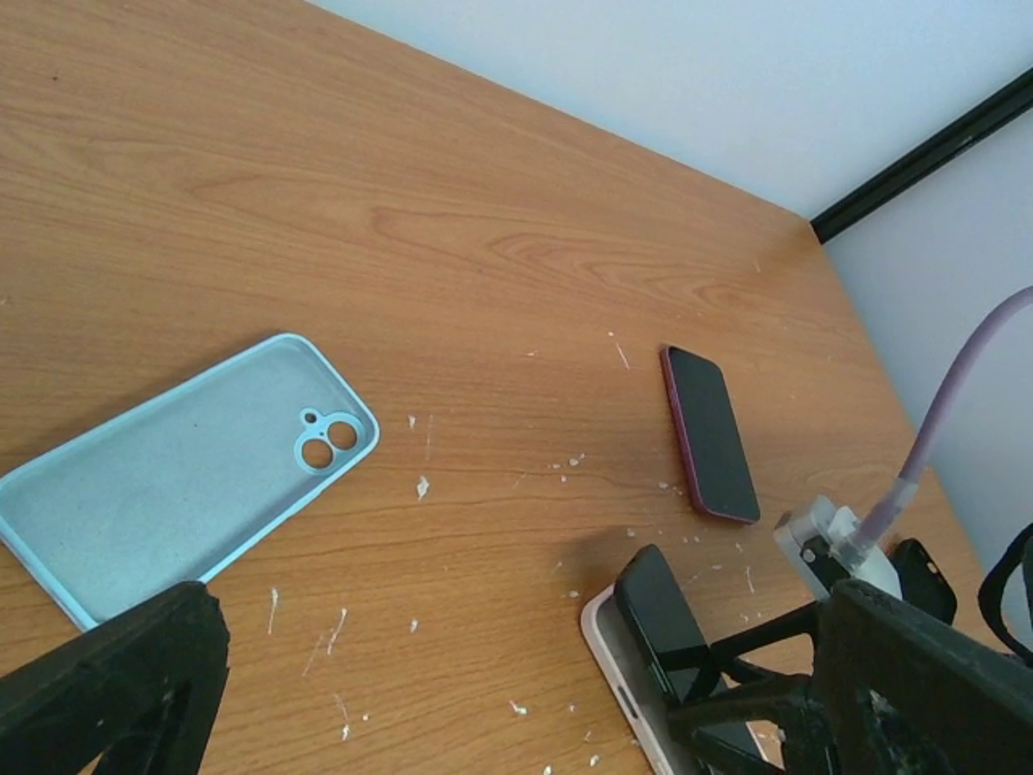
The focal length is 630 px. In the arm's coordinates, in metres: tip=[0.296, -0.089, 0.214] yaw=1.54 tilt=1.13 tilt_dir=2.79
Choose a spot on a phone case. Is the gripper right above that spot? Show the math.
Phone case: pixel (158, 496)
Spot straight below the gripper: (213, 735)
Offset right in the image: about -0.045 m
Offset up in the image: about 0.085 m
Image right, in the arm's axes = (cos(yaw), sin(yaw)) = (cos(1.54), sin(1.54)) = (0.031, 1.000)
Image up, in the arm's axes = (-sin(yaw), cos(yaw)) = (-1.000, 0.031)
Move = offset right * image right + offset up * image up = -0.045 * (0.031, 1.000) + 0.085 * (-1.000, 0.031) = (-0.086, -0.042) m
New position = tip + move = (0.296, -0.089) + (-0.086, -0.042) = (0.210, -0.131) m
Length of the move = sqrt((-0.086)^2 + (-0.042)^2) = 0.096 m
Lined up (within 0.02 m)? 0.096 >= 0.02, so no
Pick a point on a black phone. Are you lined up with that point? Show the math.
Black phone: pixel (719, 477)
Spot straight below the gripper: (213, 735)
Offset right in the image: about 0.314 m
Offset up in the image: about 0.192 m
Image right, in the arm's axes = (cos(yaw), sin(yaw)) = (cos(1.54), sin(1.54)) = (0.031, 1.000)
Image up, in the arm's axes = (-sin(yaw), cos(yaw)) = (-1.000, 0.031)
Move = offset right * image right + offset up * image up = 0.314 * (0.031, 1.000) + 0.192 * (-1.000, 0.031) = (-0.182, 0.320) m
New position = tip + move = (0.296, -0.089) + (-0.182, 0.320) = (0.114, 0.231) m
Length of the move = sqrt((-0.182)^2 + 0.320^2) = 0.368 m
Lined up (within 0.02 m)? 0.368 >= 0.02, so no
